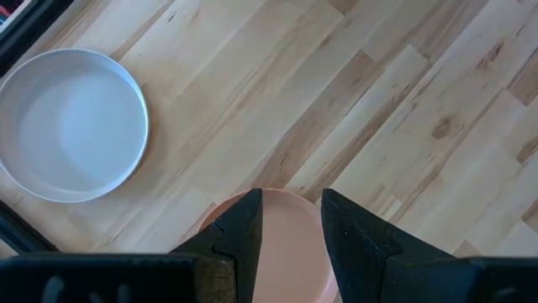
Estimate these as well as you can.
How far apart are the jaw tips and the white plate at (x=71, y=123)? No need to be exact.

0.36 m

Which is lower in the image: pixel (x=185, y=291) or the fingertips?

pixel (x=185, y=291)

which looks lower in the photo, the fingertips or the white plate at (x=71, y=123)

the fingertips

